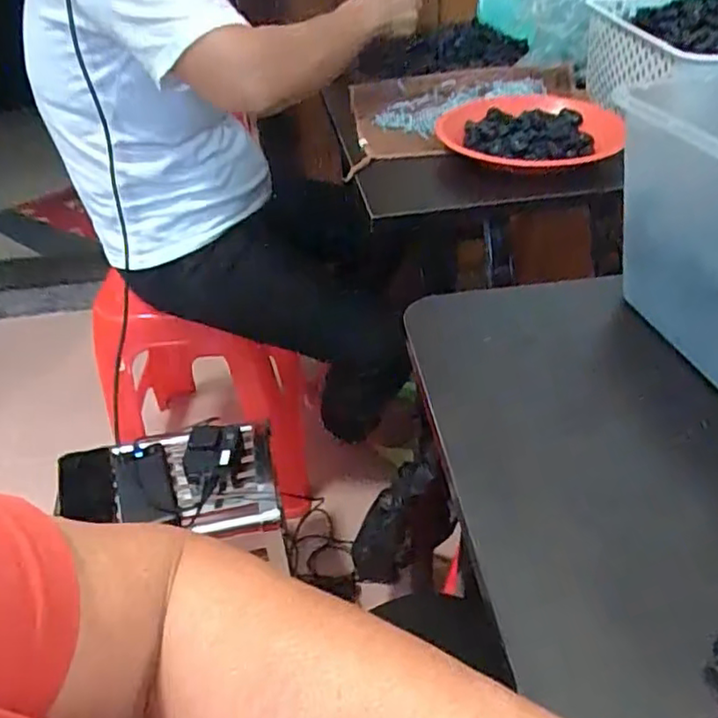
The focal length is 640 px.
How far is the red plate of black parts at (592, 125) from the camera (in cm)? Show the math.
Endpoints: (434, 131), (624, 131)
Actual size: about 21.1 cm
Apparent size = 624 - 434 = 190 px
Depth = focal length * actual size / apparent size = 640 * 21.1 / 190 = 71.1 cm
